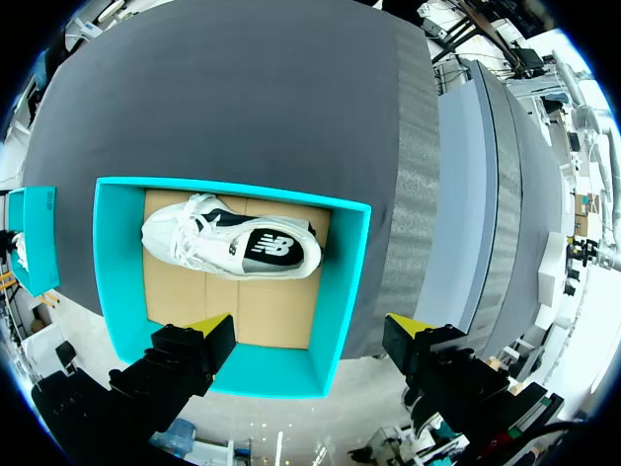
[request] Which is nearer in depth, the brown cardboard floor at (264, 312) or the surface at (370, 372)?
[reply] brown cardboard floor at (264, 312)
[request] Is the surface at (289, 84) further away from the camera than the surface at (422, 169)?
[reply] nope
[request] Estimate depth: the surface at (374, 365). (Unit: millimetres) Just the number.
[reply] 1349
